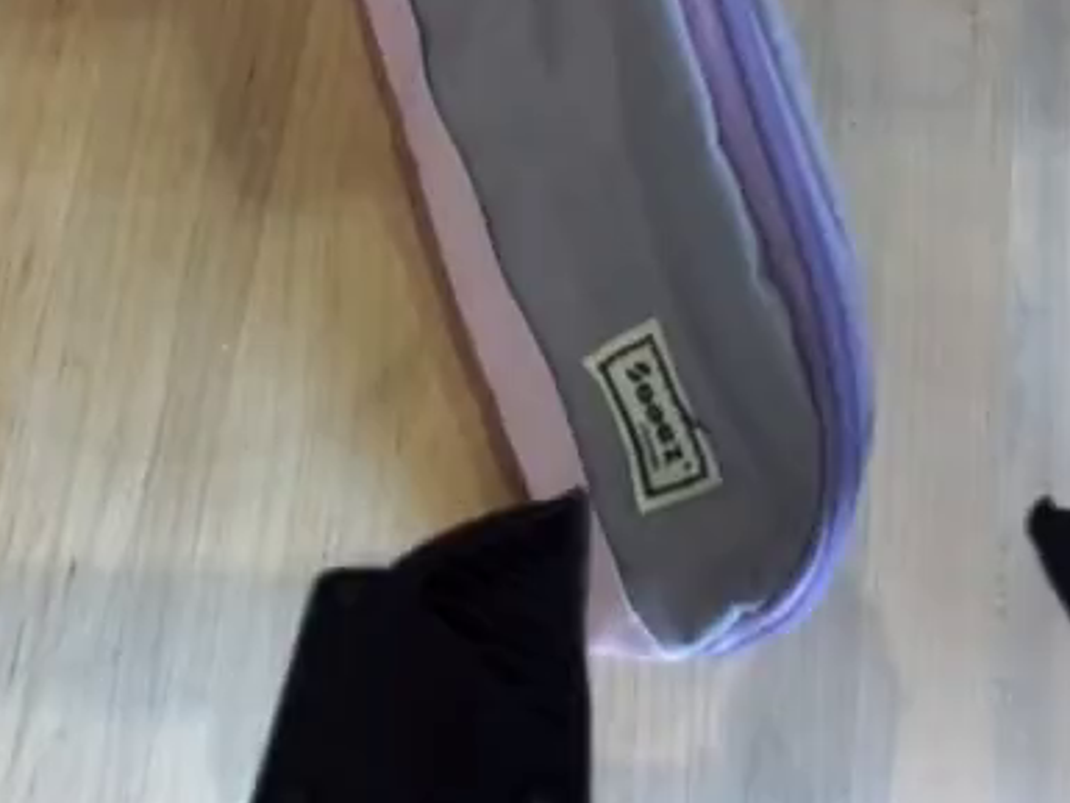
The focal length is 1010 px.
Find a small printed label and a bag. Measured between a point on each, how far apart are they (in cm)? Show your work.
Small printed label: pixel (673, 462), depth ≈ 22.1 cm
Bag: pixel (623, 173), depth ≈ 21.7 cm
Difference in the image plane ≈ 6.3 cm
Depth difference = 22.1 - 21.7 = 0.4 cm
Distance = √(difference in the image plane² + depth difference²) = √(6.3² + 0.4²) = 6.3 cm
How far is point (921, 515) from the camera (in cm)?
30.9
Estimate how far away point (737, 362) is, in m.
0.21
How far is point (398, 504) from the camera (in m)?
0.27
